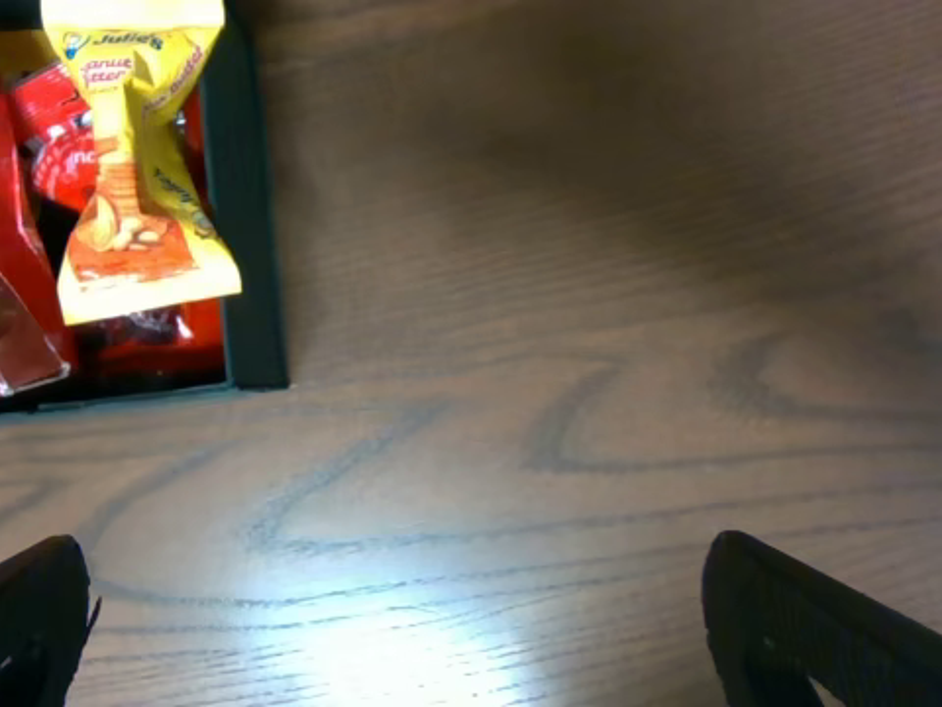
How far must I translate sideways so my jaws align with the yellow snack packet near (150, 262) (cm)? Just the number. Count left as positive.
+8.2
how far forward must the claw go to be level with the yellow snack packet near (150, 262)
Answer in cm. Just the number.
13.8
